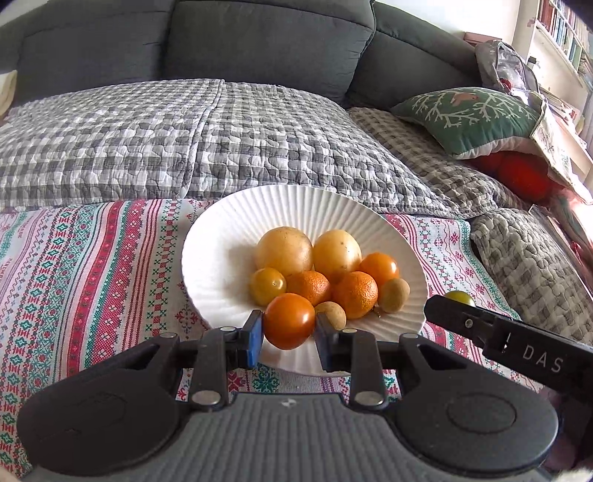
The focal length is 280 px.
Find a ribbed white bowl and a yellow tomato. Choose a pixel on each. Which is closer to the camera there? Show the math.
Ribbed white bowl: pixel (222, 237), depth ≈ 24.3 cm
Yellow tomato: pixel (268, 286), depth ≈ 20.0 cm
Comparison: 20.0 < 24.3
Closer: yellow tomato
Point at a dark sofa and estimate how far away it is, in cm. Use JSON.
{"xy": [260, 44], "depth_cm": 59.4}
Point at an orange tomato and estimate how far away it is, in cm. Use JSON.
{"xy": [288, 320], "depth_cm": 14.2}
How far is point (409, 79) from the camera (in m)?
0.686
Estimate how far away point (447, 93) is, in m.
0.493
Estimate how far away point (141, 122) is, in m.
0.306
